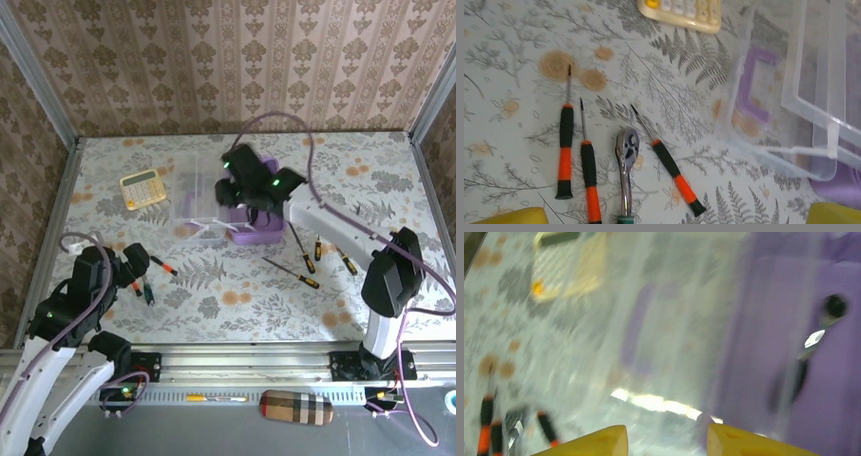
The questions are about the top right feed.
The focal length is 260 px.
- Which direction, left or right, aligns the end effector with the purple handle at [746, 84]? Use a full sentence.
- To line up with the purple handle at [746, 84], the gripper must shift right.
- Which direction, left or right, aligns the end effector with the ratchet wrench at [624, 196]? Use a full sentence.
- To line up with the ratchet wrench at [624, 196], the gripper must shift left.
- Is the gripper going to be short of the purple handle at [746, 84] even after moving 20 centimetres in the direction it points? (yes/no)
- yes
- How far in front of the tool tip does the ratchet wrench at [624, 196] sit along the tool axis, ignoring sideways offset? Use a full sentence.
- The ratchet wrench at [624, 196] lies ahead of the gripper tips, along the gripper axis, by 133 millimetres.
